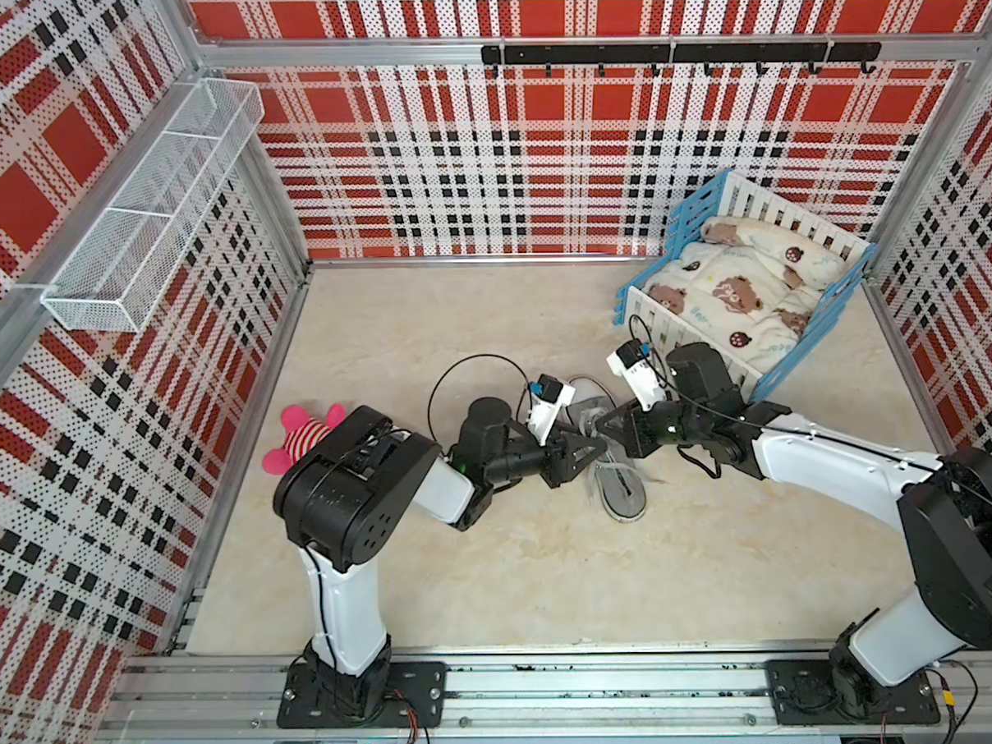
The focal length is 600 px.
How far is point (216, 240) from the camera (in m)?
0.997
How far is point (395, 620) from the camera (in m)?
0.821
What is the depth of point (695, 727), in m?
0.730
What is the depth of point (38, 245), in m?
0.653
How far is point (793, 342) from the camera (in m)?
0.985
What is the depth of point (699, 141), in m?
1.082
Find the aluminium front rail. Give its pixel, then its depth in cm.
(140, 700), 76.9 cm
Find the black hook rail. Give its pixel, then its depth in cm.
(812, 53), 90.3 cm
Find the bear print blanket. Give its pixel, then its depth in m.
(755, 289), 1.041 m
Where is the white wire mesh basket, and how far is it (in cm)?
(113, 283), 69.5 cm
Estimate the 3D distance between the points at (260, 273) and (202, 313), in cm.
20.7
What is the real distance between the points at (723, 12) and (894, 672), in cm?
86.6
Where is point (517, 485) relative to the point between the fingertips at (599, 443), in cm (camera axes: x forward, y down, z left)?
-4.2, 5.1, 12.0
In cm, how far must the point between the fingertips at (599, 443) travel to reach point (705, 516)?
19.2
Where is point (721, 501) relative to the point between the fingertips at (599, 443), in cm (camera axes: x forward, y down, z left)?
1.9, 9.2, -18.7
